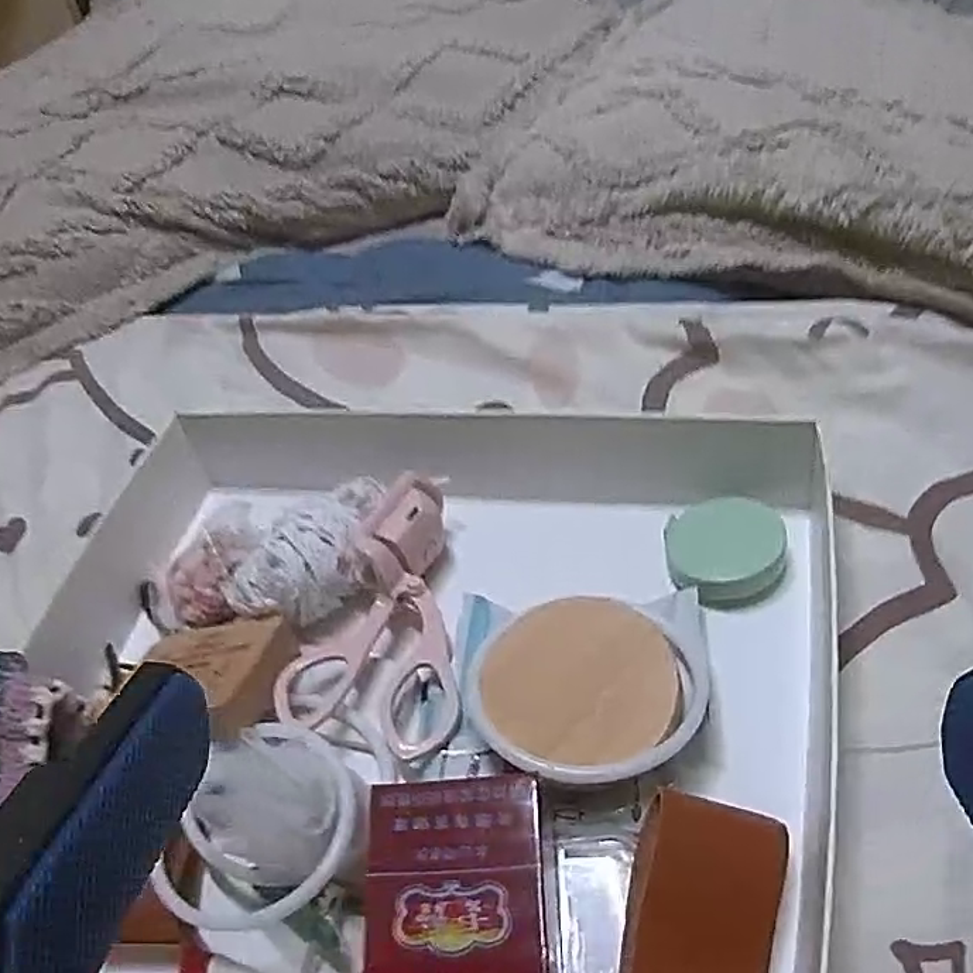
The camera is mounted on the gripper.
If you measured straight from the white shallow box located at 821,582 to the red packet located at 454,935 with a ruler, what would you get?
17.3 cm

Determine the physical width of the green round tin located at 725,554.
4.8 cm

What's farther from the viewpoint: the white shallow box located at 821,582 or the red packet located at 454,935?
the white shallow box

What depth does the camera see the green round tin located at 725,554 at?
33.8 cm

